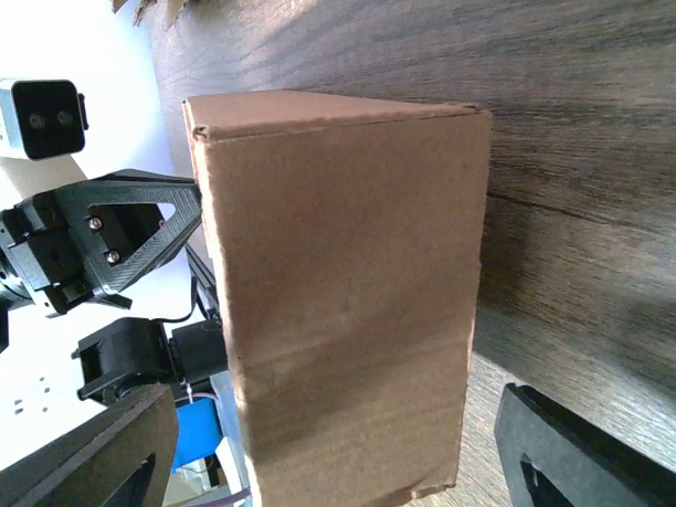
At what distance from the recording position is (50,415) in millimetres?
401

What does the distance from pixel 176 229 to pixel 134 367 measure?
0.241m

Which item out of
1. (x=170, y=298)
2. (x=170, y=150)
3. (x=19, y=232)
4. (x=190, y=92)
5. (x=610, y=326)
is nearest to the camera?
(x=610, y=326)

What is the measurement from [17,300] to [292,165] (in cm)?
31.4

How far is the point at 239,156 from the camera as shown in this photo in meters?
0.065

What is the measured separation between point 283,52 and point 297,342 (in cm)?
18.4

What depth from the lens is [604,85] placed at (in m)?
0.088

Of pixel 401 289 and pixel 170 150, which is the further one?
pixel 170 150

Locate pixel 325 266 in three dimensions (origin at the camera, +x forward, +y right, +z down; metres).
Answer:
(0.075, -0.002, 0.002)

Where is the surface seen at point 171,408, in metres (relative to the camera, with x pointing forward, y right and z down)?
(0.093, -0.036, 0.034)

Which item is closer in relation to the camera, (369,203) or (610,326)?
(369,203)

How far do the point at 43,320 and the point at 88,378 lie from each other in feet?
1.139

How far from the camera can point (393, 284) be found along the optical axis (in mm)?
80

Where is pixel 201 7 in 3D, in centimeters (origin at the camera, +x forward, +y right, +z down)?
(32.9, -10.6, -19.1)

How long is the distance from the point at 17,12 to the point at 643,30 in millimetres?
748

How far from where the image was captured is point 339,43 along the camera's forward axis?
17.0cm

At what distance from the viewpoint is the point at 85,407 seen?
41.0cm

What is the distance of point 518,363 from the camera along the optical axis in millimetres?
126

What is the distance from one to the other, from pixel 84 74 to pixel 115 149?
4.43 inches

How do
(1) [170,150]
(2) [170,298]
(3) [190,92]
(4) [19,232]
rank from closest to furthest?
(4) [19,232] < (3) [190,92] < (1) [170,150] < (2) [170,298]

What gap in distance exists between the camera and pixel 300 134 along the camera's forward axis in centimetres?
6.9

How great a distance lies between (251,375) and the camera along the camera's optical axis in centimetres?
8.0

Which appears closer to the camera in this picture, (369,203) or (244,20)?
(369,203)
